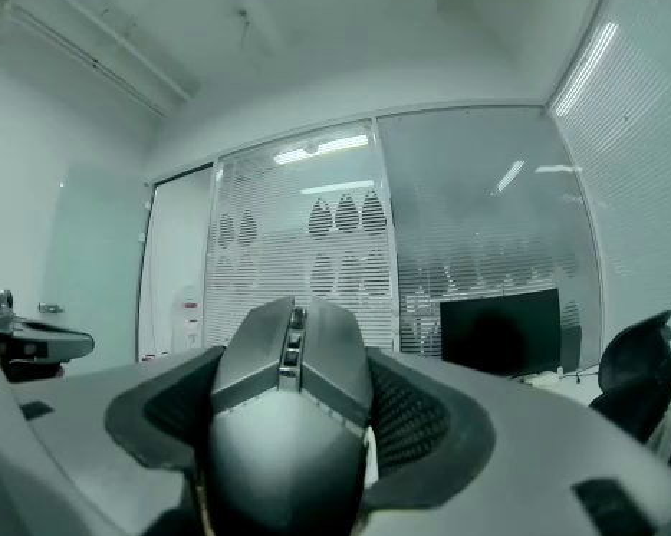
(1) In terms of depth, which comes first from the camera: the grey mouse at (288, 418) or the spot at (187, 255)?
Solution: the grey mouse at (288, 418)
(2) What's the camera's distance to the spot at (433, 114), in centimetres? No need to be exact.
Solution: 112 centimetres
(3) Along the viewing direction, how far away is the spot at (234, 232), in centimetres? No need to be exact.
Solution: 135 centimetres
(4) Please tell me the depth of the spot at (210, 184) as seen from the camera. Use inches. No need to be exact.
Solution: 54 inches
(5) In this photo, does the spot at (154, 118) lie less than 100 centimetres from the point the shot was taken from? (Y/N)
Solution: N
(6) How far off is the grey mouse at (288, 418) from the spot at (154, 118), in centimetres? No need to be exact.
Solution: 289 centimetres
